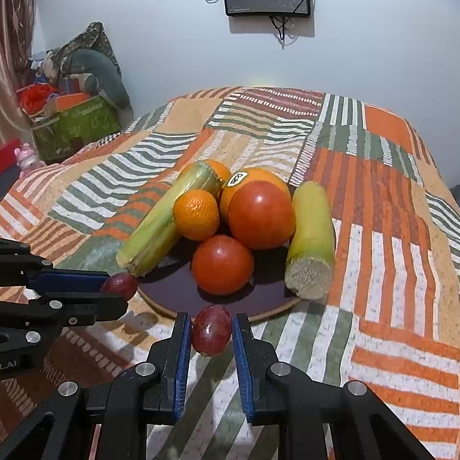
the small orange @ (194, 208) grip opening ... 0.03 m.
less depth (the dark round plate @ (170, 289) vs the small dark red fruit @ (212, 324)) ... The small dark red fruit.
